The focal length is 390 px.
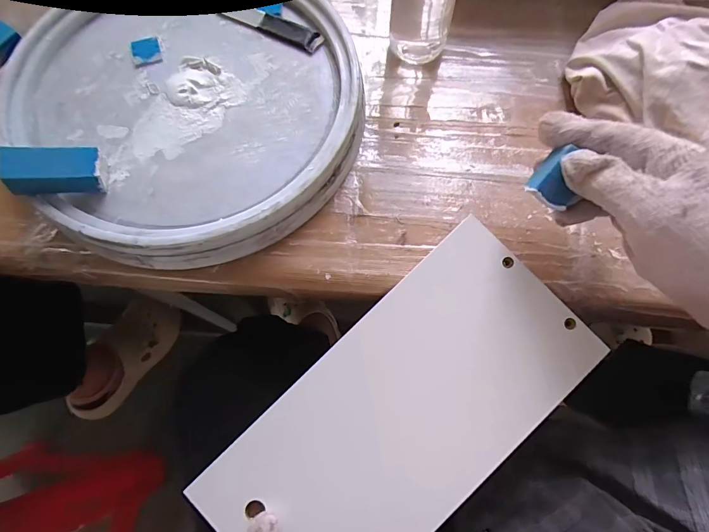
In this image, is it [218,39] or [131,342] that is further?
[131,342]

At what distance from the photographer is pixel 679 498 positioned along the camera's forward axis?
0.364 m

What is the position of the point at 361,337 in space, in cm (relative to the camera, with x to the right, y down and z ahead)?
(0.5, 5.3, 29.0)

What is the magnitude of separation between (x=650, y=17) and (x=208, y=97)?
40.8 centimetres

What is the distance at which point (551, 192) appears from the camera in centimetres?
25.4

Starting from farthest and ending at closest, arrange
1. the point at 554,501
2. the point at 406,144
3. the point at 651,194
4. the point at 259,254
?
1. the point at 554,501
2. the point at 406,144
3. the point at 259,254
4. the point at 651,194

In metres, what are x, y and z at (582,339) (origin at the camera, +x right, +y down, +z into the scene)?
(0.168, 0.054, 0.285)

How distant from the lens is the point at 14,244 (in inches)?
12.30

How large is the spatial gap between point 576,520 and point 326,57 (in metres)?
0.509

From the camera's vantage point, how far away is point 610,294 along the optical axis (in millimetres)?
301

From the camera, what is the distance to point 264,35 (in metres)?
0.351

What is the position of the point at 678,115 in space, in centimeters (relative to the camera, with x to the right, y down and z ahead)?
(25.3, -11.7, 30.1)

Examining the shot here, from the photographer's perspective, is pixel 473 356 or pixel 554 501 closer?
pixel 473 356

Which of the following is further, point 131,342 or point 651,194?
point 131,342

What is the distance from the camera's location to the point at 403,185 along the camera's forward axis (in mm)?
329

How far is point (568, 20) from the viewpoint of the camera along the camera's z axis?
1.252 ft

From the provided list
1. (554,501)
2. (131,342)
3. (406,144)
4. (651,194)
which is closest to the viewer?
(651,194)

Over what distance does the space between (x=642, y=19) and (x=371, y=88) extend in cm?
25.9

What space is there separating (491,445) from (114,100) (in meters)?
0.409

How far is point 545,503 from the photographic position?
0.399m

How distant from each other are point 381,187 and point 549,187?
0.427 ft

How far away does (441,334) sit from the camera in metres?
0.296

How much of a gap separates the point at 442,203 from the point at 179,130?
22.7cm
